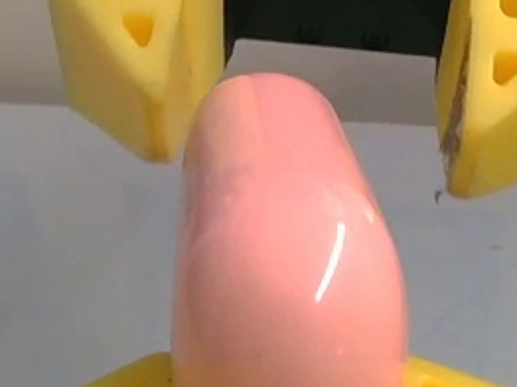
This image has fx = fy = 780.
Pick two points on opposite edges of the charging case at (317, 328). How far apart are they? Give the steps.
Actual size ≈ 2.0 cm
Edges: (172, 328), (405, 328)
Apparent size = 405 - 172 = 233 px
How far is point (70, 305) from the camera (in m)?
0.49
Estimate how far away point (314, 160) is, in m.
0.07
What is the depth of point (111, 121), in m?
0.12
